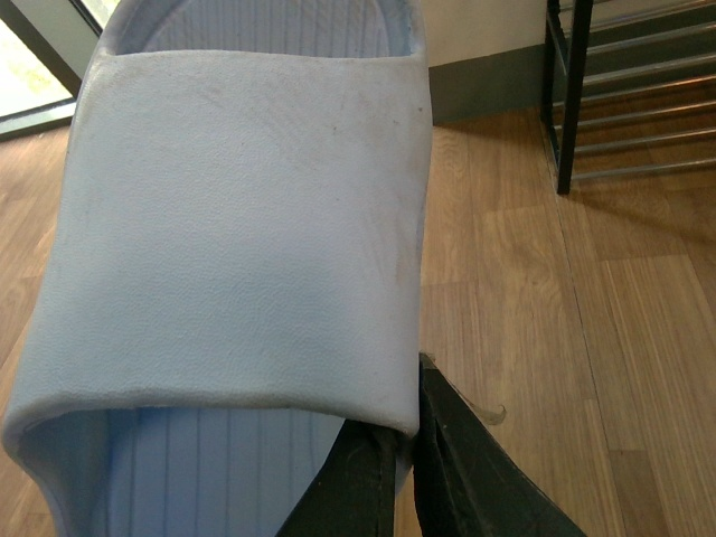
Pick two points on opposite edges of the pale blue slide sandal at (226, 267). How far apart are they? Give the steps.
Real size ≈ 7.0 cm
Edges: (50, 260), (420, 276)
Size in pixels = √((420 − 50)² + (276 − 260)²) = 370 px
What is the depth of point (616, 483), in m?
0.462
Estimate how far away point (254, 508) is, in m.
0.121
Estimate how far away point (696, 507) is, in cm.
43.3
